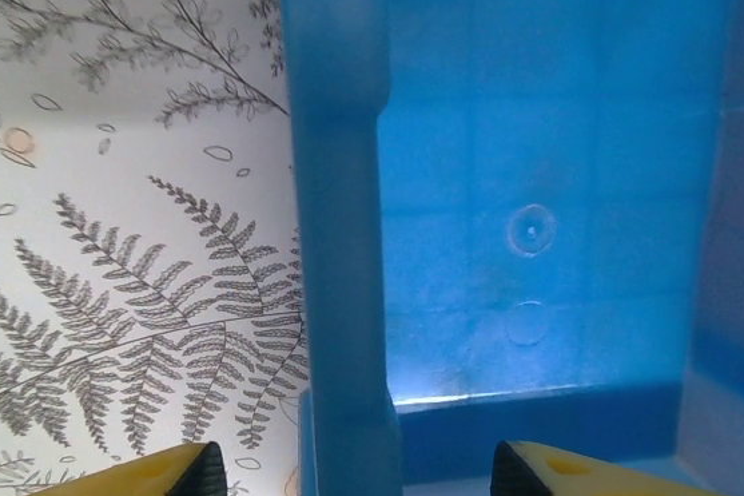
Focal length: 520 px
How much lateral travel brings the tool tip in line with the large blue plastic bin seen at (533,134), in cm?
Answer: Right: 6 cm
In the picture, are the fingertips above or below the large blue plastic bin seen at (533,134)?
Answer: Below
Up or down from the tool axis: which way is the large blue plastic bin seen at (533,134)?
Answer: Up
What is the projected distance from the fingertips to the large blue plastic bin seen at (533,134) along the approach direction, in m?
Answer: About 0.10 m
